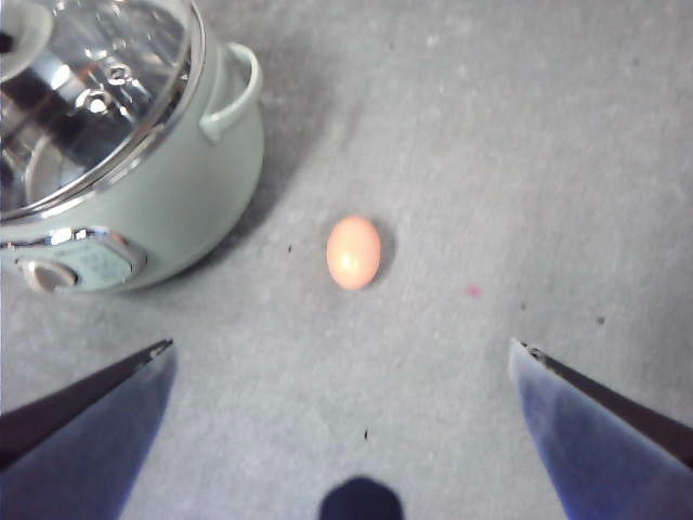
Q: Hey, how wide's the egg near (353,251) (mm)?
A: 43
